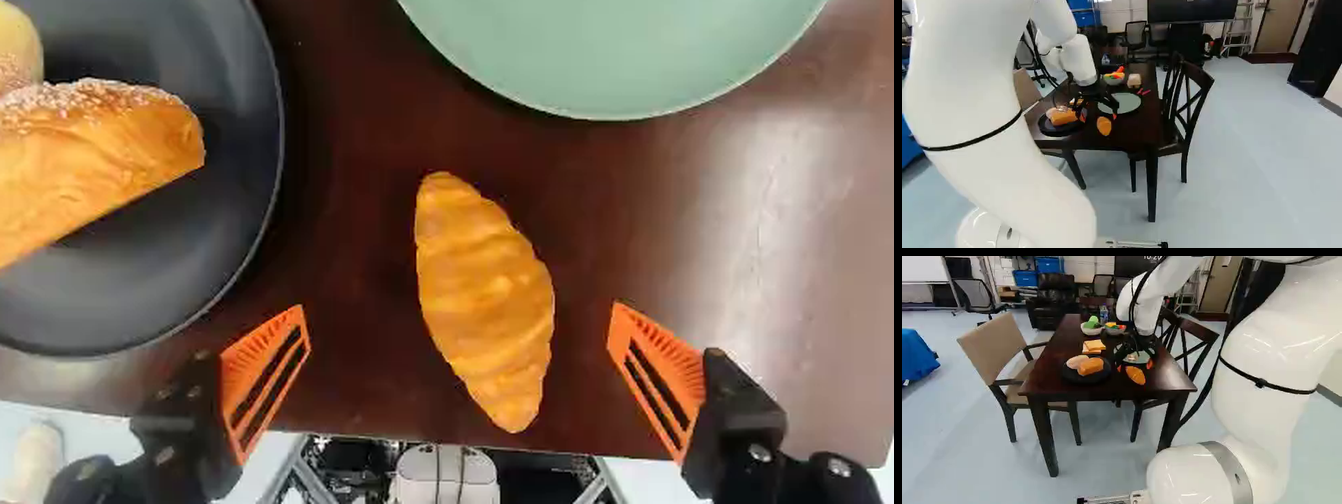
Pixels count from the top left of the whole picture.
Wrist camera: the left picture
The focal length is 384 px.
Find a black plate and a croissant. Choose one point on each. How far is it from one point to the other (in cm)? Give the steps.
Black plate: pixel (138, 268), depth ≈ 21.8 cm
Croissant: pixel (484, 303), depth ≈ 18.0 cm
Gap across the image ≈ 19.7 cm
Depth gap = 21.8 - 18.0 = 3.8 cm
Straight-line distance = √(gap across the image² + depth gap²) = √(19.7² + 3.8²) = 20.1 cm
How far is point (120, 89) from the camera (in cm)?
16.6
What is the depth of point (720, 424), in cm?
10.8
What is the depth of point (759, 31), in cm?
19.7
